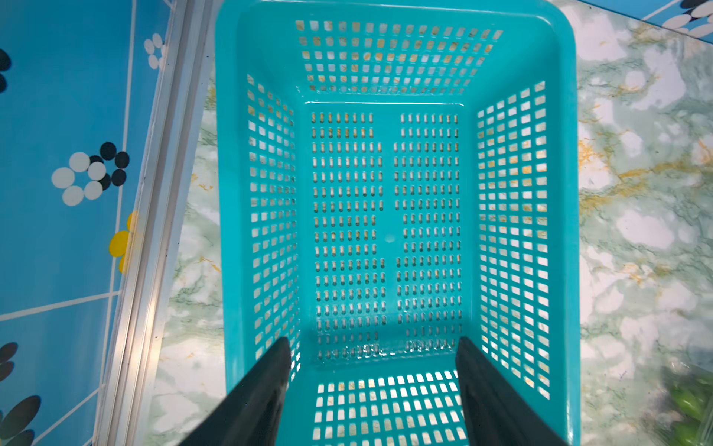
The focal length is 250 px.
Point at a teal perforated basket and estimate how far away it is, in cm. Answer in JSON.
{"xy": [397, 115], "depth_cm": 28.3}
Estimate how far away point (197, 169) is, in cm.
26.2
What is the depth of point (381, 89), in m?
0.262
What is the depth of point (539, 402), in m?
0.214
